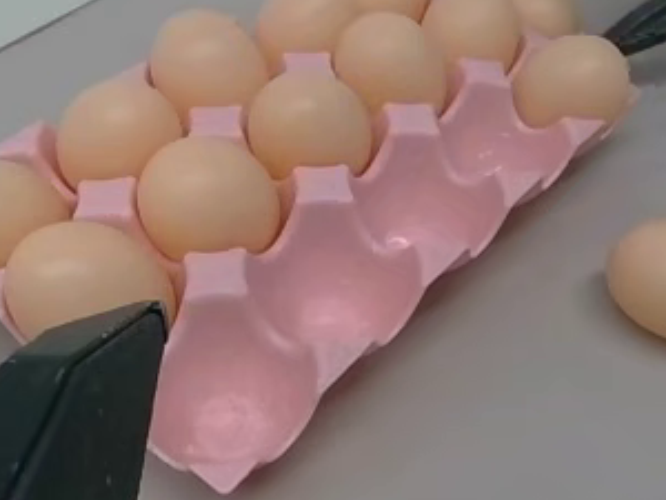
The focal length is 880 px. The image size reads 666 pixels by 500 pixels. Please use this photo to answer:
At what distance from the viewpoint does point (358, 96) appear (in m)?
0.286

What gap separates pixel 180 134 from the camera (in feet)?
0.904

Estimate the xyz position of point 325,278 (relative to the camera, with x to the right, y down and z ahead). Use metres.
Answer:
(-0.002, 0.009, 0.260)

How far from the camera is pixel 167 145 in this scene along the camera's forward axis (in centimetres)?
25.1

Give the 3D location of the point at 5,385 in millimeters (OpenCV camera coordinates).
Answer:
(-28, 12, 76)

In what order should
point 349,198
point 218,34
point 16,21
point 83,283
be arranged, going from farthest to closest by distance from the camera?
point 16,21 → point 218,34 → point 349,198 → point 83,283

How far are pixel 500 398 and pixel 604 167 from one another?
0.400 ft

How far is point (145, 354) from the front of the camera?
0.098 m

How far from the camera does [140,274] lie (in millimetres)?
232

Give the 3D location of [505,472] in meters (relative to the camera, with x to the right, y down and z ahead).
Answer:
(0.047, 0.060, 0.233)

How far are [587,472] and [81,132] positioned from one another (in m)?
0.175

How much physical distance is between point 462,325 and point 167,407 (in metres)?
0.096

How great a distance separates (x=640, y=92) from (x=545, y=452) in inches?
7.52

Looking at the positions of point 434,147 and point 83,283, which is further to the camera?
point 434,147

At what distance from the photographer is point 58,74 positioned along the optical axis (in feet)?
1.158

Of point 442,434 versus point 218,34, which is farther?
point 218,34

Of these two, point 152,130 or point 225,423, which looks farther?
point 152,130

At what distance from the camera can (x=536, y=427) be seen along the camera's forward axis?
24.4cm

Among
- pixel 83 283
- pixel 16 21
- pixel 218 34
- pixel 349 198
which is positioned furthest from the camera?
pixel 16 21

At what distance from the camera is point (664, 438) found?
0.242 metres

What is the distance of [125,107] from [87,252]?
0.058m

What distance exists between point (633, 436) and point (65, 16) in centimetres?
28.6

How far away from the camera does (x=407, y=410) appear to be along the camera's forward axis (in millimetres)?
247
